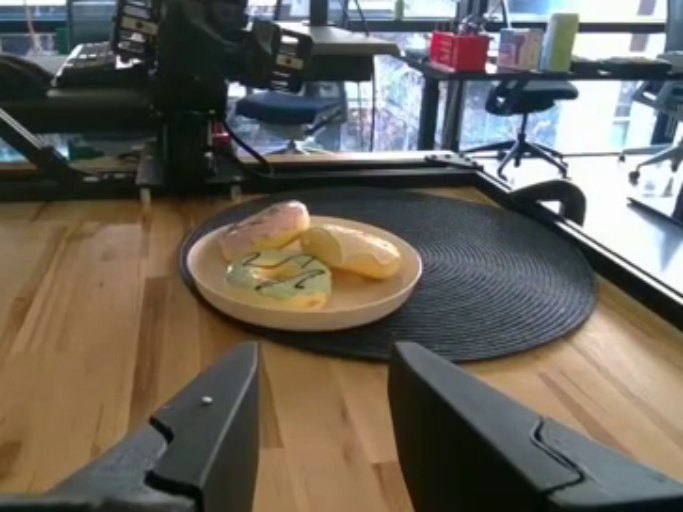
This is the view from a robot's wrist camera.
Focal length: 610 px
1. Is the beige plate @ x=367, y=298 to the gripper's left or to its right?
right
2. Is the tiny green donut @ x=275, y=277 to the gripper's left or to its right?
left
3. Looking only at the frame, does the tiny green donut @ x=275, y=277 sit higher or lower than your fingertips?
higher
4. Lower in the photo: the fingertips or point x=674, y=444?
point x=674, y=444
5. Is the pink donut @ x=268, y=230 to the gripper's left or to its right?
left
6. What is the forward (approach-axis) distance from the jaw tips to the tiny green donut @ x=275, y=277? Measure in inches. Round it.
13
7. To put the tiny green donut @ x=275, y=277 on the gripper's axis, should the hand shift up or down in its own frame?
down
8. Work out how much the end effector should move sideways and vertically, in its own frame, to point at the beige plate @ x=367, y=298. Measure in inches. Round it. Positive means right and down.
(2, 5)
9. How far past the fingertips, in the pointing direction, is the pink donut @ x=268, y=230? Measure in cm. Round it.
38
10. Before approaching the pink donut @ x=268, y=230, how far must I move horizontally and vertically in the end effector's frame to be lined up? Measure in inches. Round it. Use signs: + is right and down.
(-1, 4)
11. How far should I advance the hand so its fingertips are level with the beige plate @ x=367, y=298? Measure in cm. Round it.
34
